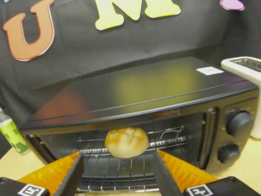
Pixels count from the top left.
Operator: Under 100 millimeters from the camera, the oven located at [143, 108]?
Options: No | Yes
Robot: No
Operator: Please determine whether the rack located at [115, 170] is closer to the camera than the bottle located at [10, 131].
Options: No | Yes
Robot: Yes
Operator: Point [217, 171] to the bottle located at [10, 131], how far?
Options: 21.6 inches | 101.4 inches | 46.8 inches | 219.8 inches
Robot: 21.6 inches
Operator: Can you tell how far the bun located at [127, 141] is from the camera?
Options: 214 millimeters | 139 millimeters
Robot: 214 millimeters
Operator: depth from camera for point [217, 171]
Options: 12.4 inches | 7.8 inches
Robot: 7.8 inches
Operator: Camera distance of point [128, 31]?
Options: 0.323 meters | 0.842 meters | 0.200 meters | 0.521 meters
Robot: 0.521 meters
